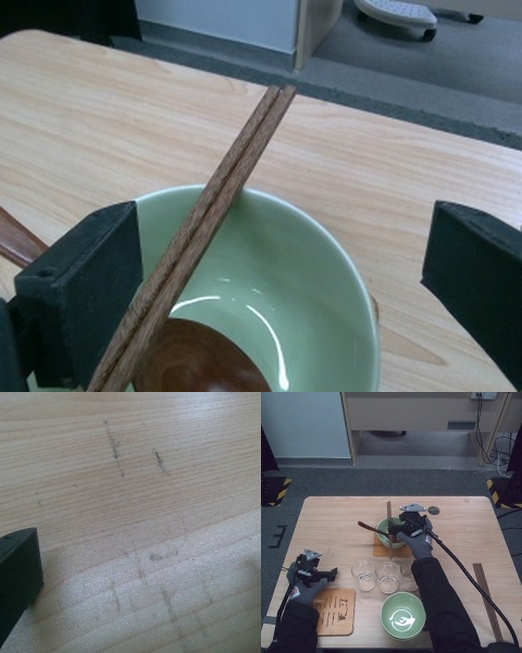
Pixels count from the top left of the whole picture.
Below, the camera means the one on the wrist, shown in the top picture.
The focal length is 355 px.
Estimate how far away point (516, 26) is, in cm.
170.2
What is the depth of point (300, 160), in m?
0.267
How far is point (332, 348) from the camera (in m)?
0.137
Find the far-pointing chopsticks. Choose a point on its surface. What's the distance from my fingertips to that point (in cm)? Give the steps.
Where the fingertips would meet: at (279, 222), depth ≈ 11.2 cm
Far-pointing chopsticks: at (195, 234), depth ≈ 13.5 cm
Ahead = object depth - fingertip depth = 13.5 - 11.2 = 2.3 cm
Right of the fingertips ≈ -3.1 cm
Down from the fingertips ≈ 0.6 cm
Straight-line distance = √(ahead² + right² + down²) = √(2.3² + (-3.1)² + 0.6²) = 3.9 cm
